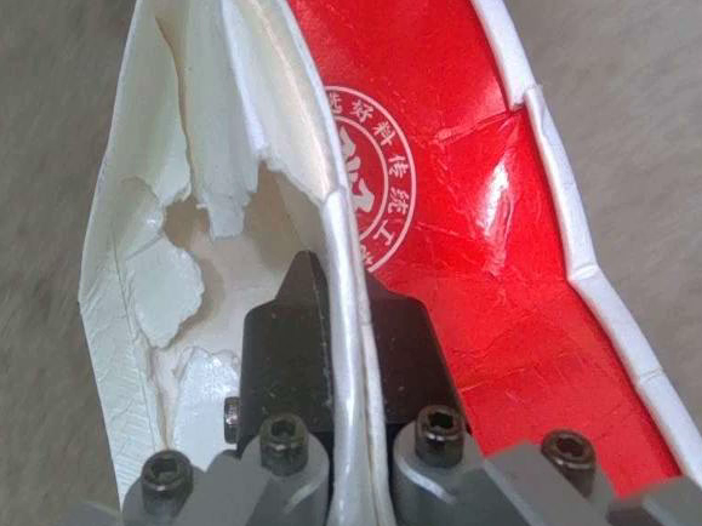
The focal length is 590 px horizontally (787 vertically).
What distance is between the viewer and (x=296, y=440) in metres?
0.09

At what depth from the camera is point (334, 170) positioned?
0.12 metres

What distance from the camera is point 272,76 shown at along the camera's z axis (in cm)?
12.5

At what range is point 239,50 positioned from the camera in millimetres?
125
